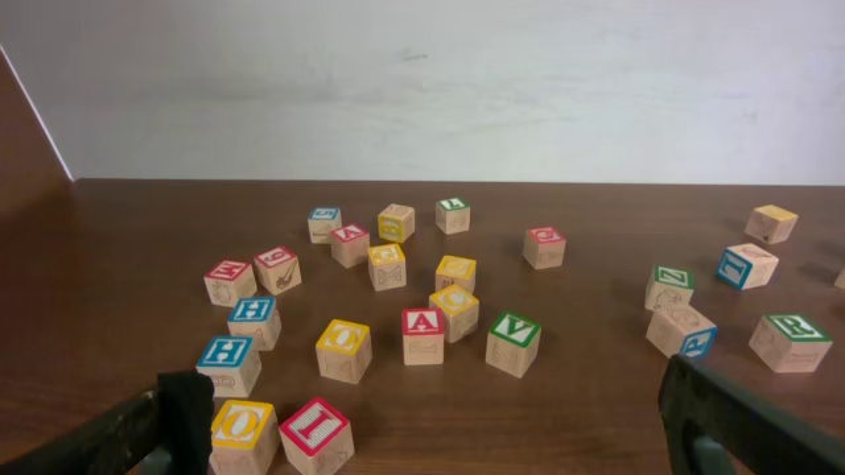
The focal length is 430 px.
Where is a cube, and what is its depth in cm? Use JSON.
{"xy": [345, 345], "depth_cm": 29.9}
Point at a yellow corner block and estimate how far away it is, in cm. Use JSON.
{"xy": [242, 417], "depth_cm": 24.9}
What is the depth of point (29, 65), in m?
0.562
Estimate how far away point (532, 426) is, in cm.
27.8
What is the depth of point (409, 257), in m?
0.452
